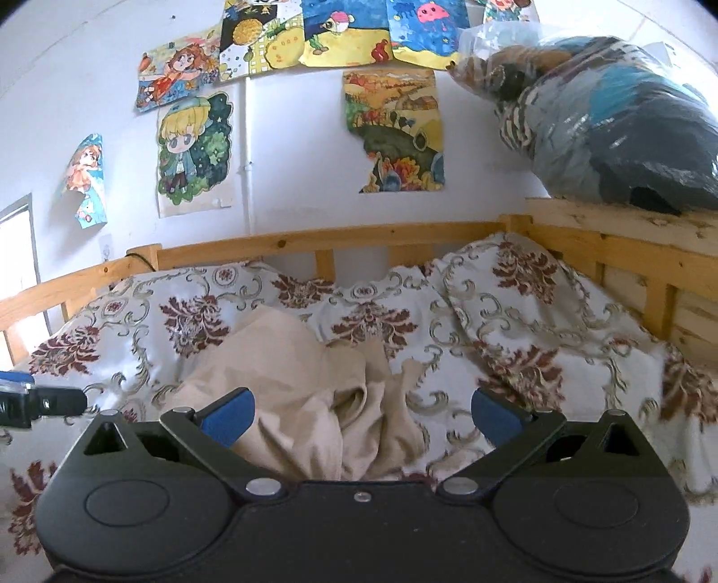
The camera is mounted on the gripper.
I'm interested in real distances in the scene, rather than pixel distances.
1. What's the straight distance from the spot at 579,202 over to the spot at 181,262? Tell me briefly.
Roughly 101.1 centimeters.
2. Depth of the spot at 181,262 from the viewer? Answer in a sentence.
The spot at 181,262 sits about 83.5 centimeters away.
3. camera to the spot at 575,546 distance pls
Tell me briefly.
Approximately 3.4 centimeters.
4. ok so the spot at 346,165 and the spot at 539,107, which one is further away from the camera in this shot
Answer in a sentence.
The spot at 346,165 is the farther one.
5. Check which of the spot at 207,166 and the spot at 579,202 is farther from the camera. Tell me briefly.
Looks like the spot at 207,166.
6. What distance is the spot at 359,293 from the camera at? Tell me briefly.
About 79.1 centimeters from the camera.
